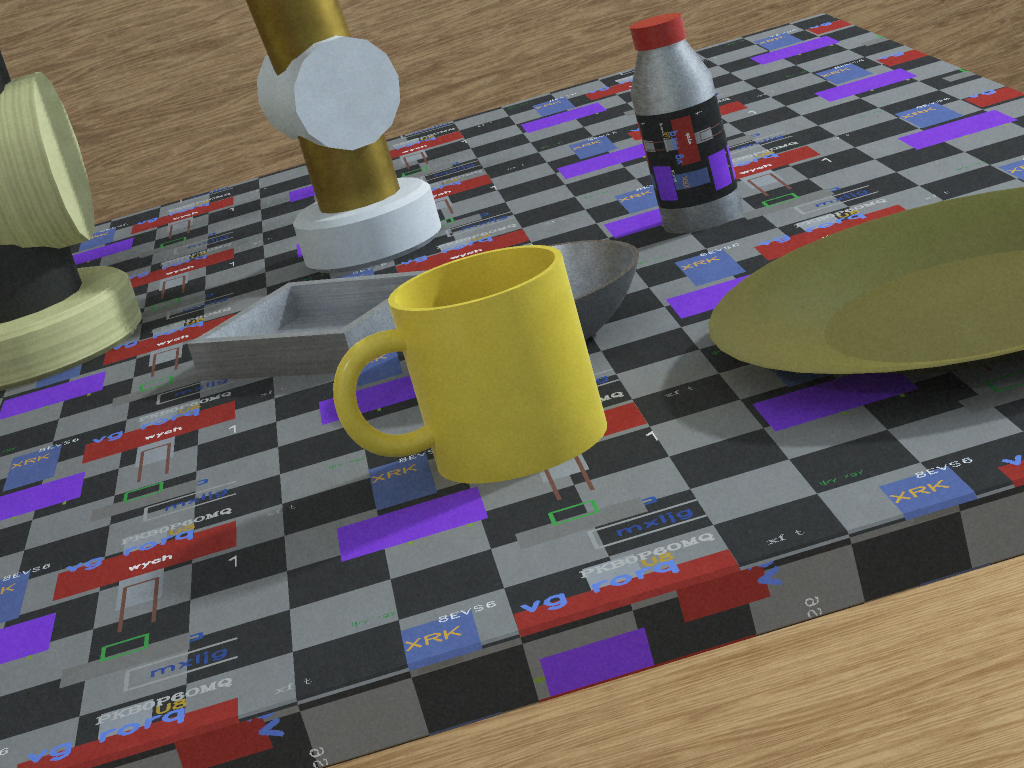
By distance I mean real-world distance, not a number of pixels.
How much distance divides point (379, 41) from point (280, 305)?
2.178 meters

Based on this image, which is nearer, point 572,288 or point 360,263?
point 572,288

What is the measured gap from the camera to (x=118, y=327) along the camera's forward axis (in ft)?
4.230

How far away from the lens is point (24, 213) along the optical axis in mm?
1248

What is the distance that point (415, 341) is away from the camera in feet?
2.901

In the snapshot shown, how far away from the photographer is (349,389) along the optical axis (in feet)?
2.915

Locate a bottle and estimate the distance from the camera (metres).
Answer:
(681, 129), 1.167 metres

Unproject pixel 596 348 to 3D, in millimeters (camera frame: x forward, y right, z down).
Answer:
(1031, 42, -18)

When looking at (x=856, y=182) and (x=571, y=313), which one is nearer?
(x=571, y=313)

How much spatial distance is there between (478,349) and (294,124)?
0.465m

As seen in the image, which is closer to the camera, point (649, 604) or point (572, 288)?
point (649, 604)

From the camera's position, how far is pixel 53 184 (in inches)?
48.85

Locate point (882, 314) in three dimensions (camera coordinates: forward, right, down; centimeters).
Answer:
(95.2, 17.1, -3.2)

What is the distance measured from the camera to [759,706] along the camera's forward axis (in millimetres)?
2067

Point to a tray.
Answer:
[298, 314]

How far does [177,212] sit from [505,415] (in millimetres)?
824

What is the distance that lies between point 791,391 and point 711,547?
0.498ft

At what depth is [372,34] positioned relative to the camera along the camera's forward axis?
3.326 metres

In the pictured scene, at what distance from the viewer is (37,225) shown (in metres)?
1.256
